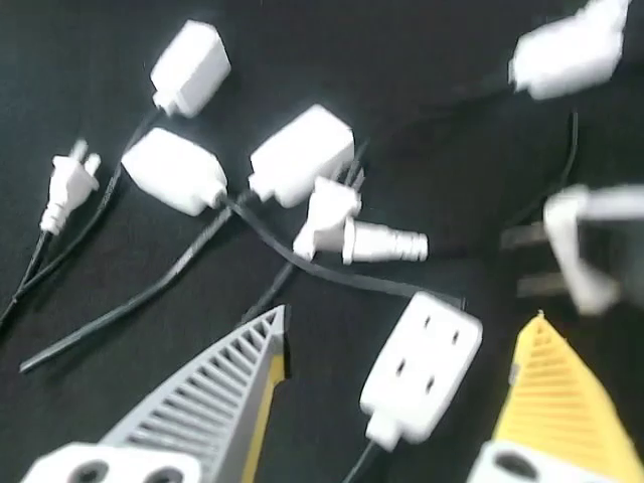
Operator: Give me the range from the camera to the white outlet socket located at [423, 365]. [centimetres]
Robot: 17.2cm
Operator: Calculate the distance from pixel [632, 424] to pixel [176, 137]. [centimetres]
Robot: 24.4cm
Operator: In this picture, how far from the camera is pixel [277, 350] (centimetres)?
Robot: 11.0cm
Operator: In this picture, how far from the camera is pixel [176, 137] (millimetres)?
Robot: 246mm
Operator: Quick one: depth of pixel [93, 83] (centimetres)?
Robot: 29.7cm
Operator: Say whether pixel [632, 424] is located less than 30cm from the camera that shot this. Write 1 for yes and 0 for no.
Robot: 1
